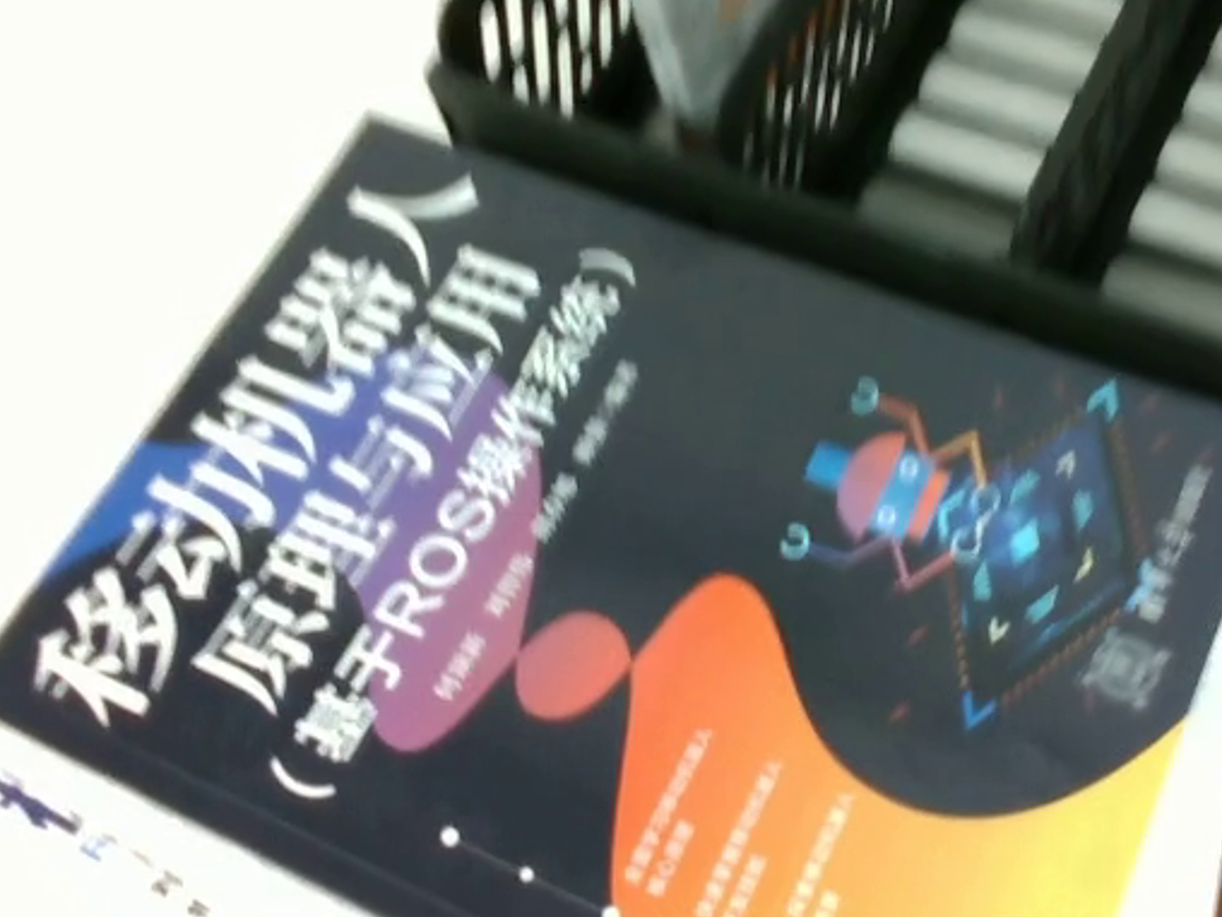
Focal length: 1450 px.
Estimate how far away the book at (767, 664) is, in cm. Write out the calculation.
Real size ≈ 24.2 cm
Endpoints: (135, 450), (1156, 796)
Size in pixels = sqrt((1156 - 135)^2 + (796 - 450)^2) = 1078 px
Distance = focal length * real size / size in pixels = 1450 * 24.2 / 1078 = 32.6 cm
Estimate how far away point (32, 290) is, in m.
0.480
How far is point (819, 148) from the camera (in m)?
0.439
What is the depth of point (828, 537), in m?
0.318
